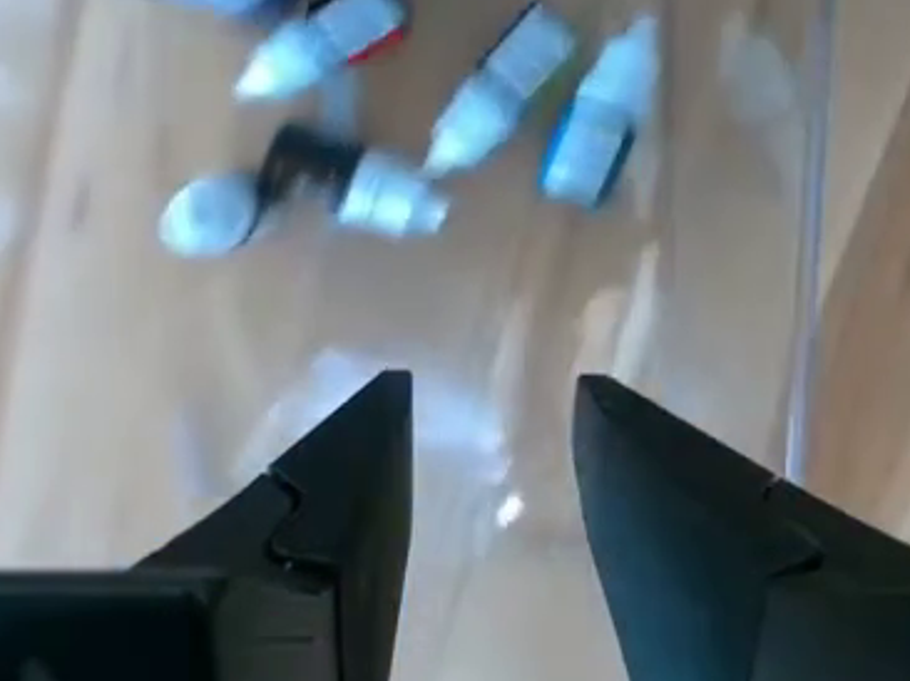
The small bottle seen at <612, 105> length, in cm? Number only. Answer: 5.3
